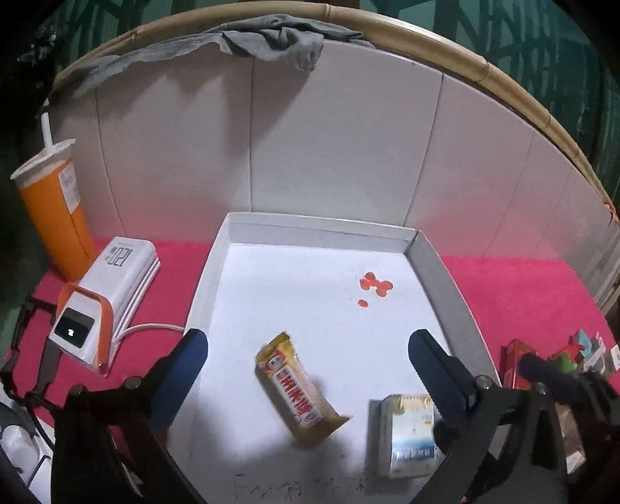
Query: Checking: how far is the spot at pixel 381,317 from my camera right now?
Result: Somewhere near 23.3 centimetres.
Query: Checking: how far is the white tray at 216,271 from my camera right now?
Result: Somewhere near 23.1 centimetres.
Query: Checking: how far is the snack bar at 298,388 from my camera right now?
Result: Somewhere near 15.0 centimetres.
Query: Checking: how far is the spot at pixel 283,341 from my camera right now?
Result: Somewhere near 17.6 centimetres.
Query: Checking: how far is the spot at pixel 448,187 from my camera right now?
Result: Somewhere near 26.1 centimetres.
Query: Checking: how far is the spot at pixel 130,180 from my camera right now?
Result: Somewhere near 22.1 centimetres.
